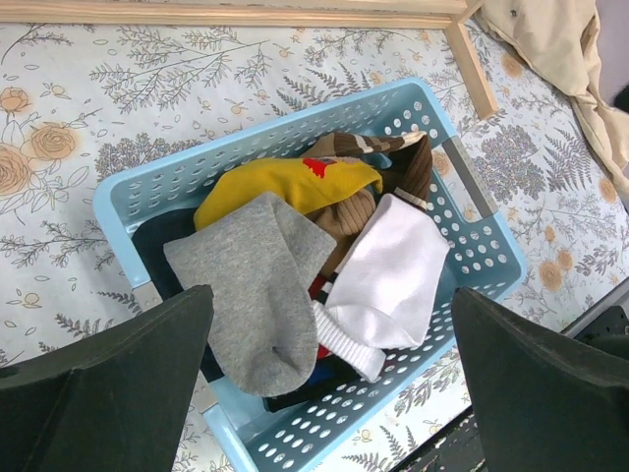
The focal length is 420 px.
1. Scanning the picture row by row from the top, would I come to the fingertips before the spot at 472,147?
No.
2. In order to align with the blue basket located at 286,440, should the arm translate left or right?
My answer: left.
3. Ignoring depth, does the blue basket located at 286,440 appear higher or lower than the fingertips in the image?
In the image, the blue basket located at 286,440 appears lower than the fingertips.
